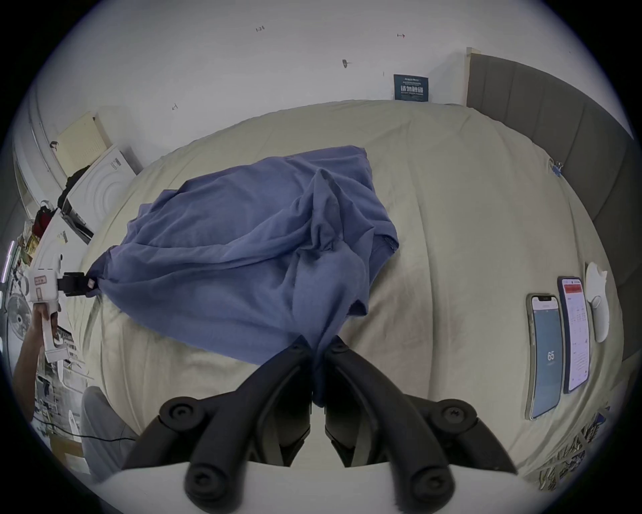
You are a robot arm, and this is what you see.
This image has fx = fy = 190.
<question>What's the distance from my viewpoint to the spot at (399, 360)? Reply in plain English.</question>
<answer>The depth at the spot at (399, 360) is 13.4 centimeters.</answer>
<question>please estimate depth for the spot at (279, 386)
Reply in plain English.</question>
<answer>The spot at (279, 386) lies at roughly 6.1 centimeters from the camera.</answer>
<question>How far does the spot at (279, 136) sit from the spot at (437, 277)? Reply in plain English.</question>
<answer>distance from the spot at (437, 277) to the spot at (279, 136) is roughly 48.6 centimeters</answer>
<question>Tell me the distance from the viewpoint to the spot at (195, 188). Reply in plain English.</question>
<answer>In this image, the depth of the spot at (195, 188) is roughly 30.6 centimeters.</answer>
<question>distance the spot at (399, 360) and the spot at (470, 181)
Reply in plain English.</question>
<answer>Between the spot at (399, 360) and the spot at (470, 181), the distance is 28.3 centimeters.</answer>
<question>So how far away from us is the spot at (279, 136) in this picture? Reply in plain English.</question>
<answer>The distance between the lens and the spot at (279, 136) is 43.0 centimeters.</answer>
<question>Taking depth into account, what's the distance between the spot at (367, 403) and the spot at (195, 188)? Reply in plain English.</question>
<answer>In the real scene, the spot at (367, 403) and the spot at (195, 188) are separated by 41.2 centimeters, point to point.</answer>
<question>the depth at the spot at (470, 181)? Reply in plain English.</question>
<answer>The spot at (470, 181) sits 22.5 centimeters from the camera.</answer>
